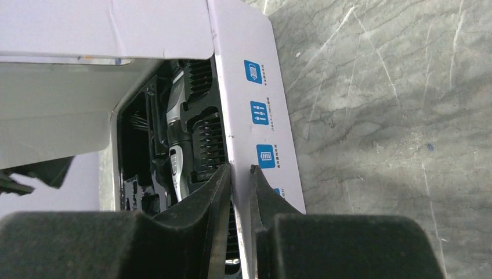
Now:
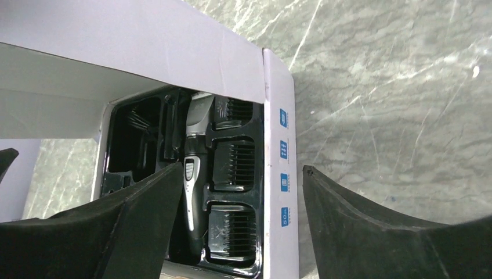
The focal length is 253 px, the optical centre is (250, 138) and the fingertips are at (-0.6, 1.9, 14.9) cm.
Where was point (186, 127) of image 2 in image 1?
[166, 115]
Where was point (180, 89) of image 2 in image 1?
[156, 76]
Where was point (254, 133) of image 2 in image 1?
[216, 100]
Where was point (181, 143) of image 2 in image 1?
[166, 135]
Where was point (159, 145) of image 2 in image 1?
[150, 143]
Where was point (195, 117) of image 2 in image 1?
[173, 102]
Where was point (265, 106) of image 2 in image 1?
[216, 61]
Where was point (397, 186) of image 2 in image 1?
[433, 124]
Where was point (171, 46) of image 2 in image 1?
out of view
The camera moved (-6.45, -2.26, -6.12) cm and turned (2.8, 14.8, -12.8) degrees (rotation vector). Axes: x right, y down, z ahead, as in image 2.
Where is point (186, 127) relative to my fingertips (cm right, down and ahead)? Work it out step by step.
Match in image 1: (166, 115)
Lens distortion: small
With the camera's turn undone = (166, 115) rotated by (-2.8, -14.8, 12.8) degrees = (93, 97)
Disparity in x = 93 - 186 = -93 px
Pixels from centre = 93 - 250 = -157 px
Depth = (focal length * move right - pixels from centre * move ahead) / disparity = (253 * (-6.45) - (-157) * (-6.12)) / (-93) = (-1631.85 - 960.84) / (-93) = -2592.69 / (-93) = 27.9 cm
Right of the camera = (x - centre x) * depth / focal length = (186 - 250) * 27.9 / 253 = -7.1 cm
Down from the camera = (y - centre y) * depth / focal length = (127 - 138) * 27.9 / 253 = -1.2 cm
Offset = (right, down, depth) - fingertips = (-7.1, -1.2, 27.9) - (-0.6, 1.9, 14.9) = (-6.5, -3.1, 13.0) cm
Between the fingers? no
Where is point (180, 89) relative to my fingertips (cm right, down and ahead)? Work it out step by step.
Match in image 1: (156, 76)
Lens distortion: small
With the camera's turn undone = (156, 76) rotated by (-2.8, -14.8, 12.8) degrees = (92, 52)
Disparity in x = 92 - 180 = -88 px
Pixels from centre = 92 - 250 = -158 px
Depth = (focal length * move right - pixels from centre * move ahead) / disparity = (253 * (-6.45) - (-158) * (-6.12)) / (-88) = (-1631.85 - 966.96) / (-88) = -2598.81 / (-88) = 29.5 cm
Right of the camera = (x - centre x) * depth / focal length = (180 - 250) * 29.5 / 253 = -8.2 cm
Down from the camera = (y - centre y) * depth / focal length = (89 - 138) * 29.5 / 253 = -5.7 cm
Offset = (right, down, depth) - fingertips = (-8.2, -5.7, 29.5) - (-0.6, 1.9, 14.9) = (-7.6, -7.6, 14.6) cm
Between the fingers? no
